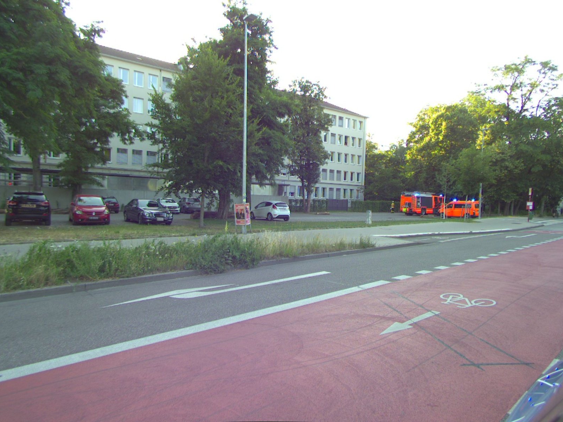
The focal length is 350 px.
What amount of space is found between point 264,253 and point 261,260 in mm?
384

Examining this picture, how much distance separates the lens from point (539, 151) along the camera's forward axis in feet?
149

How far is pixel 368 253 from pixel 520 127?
46150mm

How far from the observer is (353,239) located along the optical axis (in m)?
14.2

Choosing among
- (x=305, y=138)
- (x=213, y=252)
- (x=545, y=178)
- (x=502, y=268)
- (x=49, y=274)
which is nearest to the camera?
(x=49, y=274)

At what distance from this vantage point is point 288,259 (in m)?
9.62

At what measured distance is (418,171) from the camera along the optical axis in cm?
6713

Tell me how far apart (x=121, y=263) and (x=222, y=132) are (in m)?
9.97

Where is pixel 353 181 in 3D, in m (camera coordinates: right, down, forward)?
(13.67, -5.38, 67.07)

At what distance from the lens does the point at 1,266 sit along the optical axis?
5.95 meters

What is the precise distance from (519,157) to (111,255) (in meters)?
55.6

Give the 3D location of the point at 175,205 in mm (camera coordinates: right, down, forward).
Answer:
(-9885, -451, 32014)

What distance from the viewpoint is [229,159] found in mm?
17605

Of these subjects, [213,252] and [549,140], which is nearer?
[213,252]

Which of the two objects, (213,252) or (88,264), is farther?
(213,252)

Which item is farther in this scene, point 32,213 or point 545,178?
point 545,178

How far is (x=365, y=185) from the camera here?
68.9 m

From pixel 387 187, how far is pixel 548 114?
29.4 metres

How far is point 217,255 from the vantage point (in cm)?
816

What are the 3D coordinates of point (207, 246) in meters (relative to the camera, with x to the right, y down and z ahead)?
(-1.73, 0.79, 8.06)

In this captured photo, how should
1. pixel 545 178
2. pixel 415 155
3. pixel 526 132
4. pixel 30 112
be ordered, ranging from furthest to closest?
pixel 415 155, pixel 545 178, pixel 526 132, pixel 30 112

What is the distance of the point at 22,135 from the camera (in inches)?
582

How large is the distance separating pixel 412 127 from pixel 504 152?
26585 millimetres
